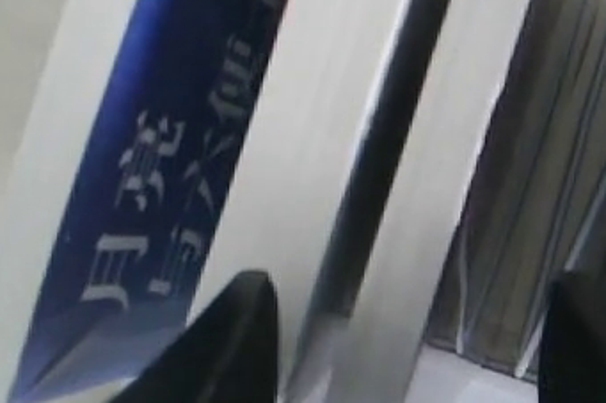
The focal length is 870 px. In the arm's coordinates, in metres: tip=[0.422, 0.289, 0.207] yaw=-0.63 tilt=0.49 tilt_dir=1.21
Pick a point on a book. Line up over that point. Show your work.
Book: at (125, 165)
Where the gripper would land: (417, 334)
Offset right in the image ≈ -0.052 m
Offset up in the image ≈ 0.024 m
Image right, in the arm's axes = (cos(yaw), sin(yaw)) = (cos(-0.63), sin(-0.63)) = (0.808, -0.589)
Image up, in the arm's axes = (-sin(yaw), cos(yaw)) = (0.589, 0.808)
Move = offset right · image right + offset up · image up = -0.052 · (0.808, -0.589) + 0.024 · (0.589, 0.808) = (-0.028, 0.050) m
New position = tip + move = (0.422, 0.289) + (-0.028, 0.050) = (0.394, 0.339) m
Distance to move = √((-0.028)² + 0.050²) = 0.057 m
Lined up already (within 0.02 m)? 0.057 ≥ 0.02, so no
